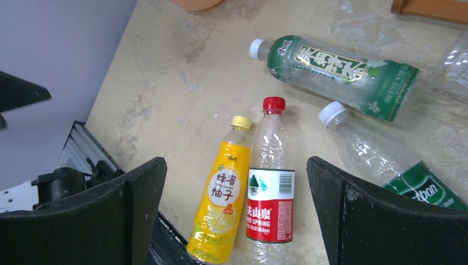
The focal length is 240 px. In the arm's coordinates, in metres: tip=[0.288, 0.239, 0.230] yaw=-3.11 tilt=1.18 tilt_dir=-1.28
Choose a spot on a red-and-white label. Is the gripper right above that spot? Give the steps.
Red-and-white label: pixel (270, 189)
Going straight down, the gripper lands at: (320, 174)
Offset right in the picture ≈ -0.049 m
Offset up in the picture ≈ -0.019 m
Picture right, in the arm's axes = (cos(yaw), sin(yaw)) = (cos(-3.11), sin(-3.11)) = (-1.000, -0.032)
Picture up, in the arm's axes = (-sin(yaw), cos(yaw)) = (0.032, -1.000)
Move = offset right × picture right + offset up × picture up = -0.049 × (-1.000, -0.032) + (-0.019) × (0.032, -1.000) = (0.048, 0.021) m
Target = tip + move = (0.288, 0.239) + (0.048, 0.021) = (0.336, 0.260) m
Length of the move = √(0.048² + 0.021²) = 0.052 m
Lined up (within 0.02 m)? 0.052 ≥ 0.02, so no
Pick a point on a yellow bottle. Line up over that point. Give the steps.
Yellow bottle: pixel (210, 245)
Going straight down, the gripper lands at: (320, 174)
Offset right in the picture ≈ -0.140 m
Offset up in the picture ≈ -0.096 m
Picture right, in the arm's axes = (cos(yaw), sin(yaw)) = (cos(-3.11), sin(-3.11)) = (-1.000, -0.032)
Picture up, in the arm's axes = (-sin(yaw), cos(yaw)) = (0.032, -1.000)
Move = offset right × picture right + offset up × picture up = -0.140 × (-1.000, -0.032) + (-0.096) × (0.032, -1.000) = (0.137, 0.100) m
Target = tip + move = (0.288, 0.239) + (0.137, 0.100) = (0.425, 0.339) m
Length of the move = √(0.137² + 0.100²) = 0.170 m
Already lined up (within 0.02 m)? 0.170 ≥ 0.02, so no
